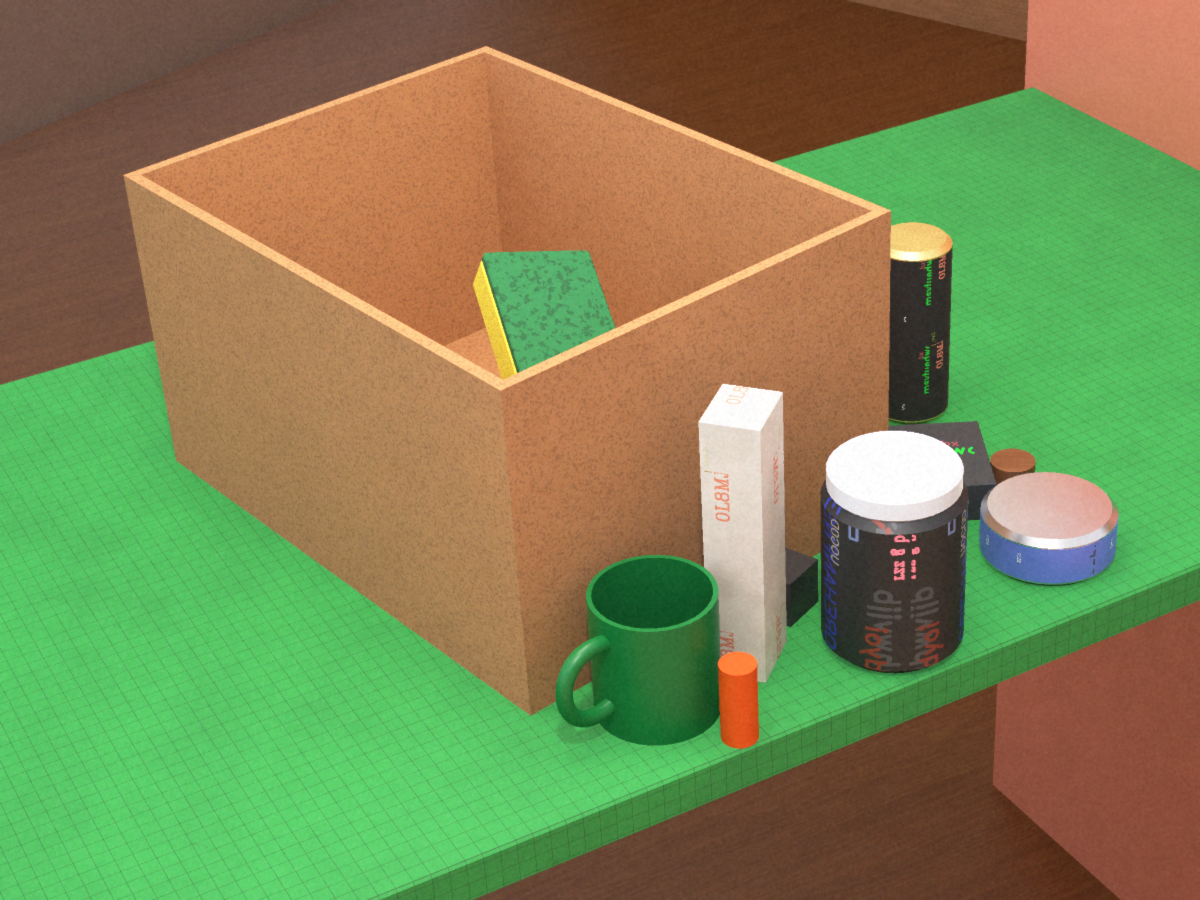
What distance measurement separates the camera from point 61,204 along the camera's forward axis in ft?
13.00

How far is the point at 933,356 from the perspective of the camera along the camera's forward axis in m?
1.53

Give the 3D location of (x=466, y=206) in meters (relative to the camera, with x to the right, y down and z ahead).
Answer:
(-0.099, -0.180, 1.648)

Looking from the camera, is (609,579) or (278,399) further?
(278,399)

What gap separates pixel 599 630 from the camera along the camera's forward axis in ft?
4.10

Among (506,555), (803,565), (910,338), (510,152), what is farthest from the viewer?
(510,152)

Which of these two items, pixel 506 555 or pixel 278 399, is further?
pixel 278 399

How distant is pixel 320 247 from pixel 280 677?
0.36 meters

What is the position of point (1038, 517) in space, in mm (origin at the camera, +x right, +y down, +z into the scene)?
(273, 42, 1386)

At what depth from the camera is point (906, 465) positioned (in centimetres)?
128.3

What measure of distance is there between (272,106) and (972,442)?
3019 millimetres

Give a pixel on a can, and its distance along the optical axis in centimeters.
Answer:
[919, 322], 150.9 centimeters

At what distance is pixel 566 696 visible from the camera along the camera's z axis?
1.24 m

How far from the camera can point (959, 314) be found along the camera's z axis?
168.8 centimetres

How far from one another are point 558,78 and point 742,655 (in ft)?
1.61

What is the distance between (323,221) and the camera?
1567 millimetres

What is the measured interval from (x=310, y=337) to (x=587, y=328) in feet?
0.59

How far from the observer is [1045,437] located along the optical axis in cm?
153.2
